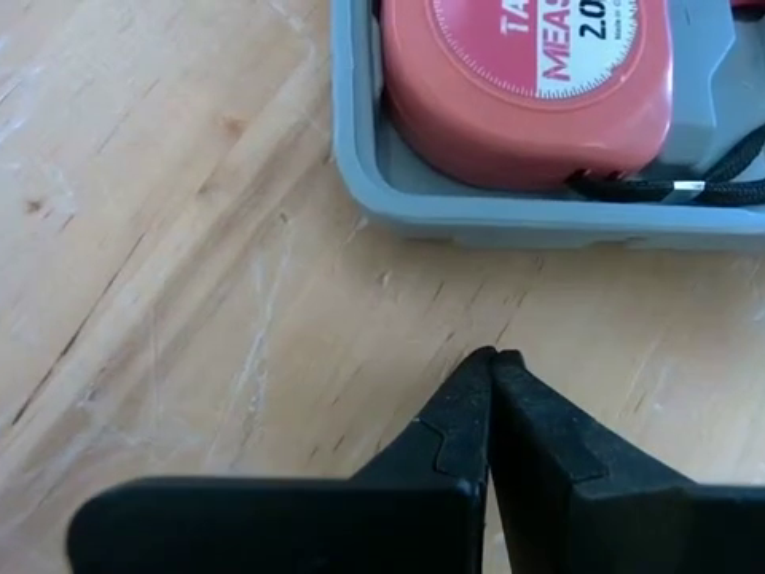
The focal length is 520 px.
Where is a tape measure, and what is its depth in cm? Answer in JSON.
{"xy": [526, 80], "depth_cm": 9.5}
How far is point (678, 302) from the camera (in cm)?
12.2
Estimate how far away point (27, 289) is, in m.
0.098
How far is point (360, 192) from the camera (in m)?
0.090
